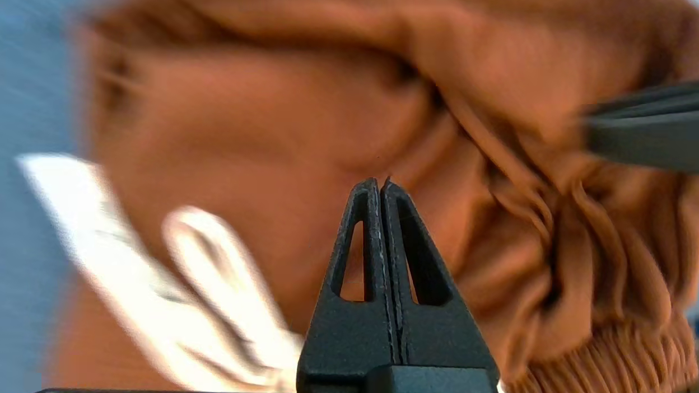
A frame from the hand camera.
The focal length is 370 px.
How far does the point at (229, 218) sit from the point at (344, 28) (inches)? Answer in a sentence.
The distance separating the point at (344, 28) and the point at (229, 218) is roughly 3.3 in.
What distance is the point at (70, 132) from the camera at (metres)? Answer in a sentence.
The z-distance from the camera to the point at (70, 132) is 0.130 m.
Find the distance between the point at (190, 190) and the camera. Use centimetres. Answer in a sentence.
From the lens, the point at (190, 190) is about 13.8 cm away.
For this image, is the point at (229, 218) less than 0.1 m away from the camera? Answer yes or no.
No.
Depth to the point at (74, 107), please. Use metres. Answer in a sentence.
From the viewpoint of this photo, the point at (74, 107) is 0.130 m away.
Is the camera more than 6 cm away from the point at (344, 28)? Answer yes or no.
Yes.
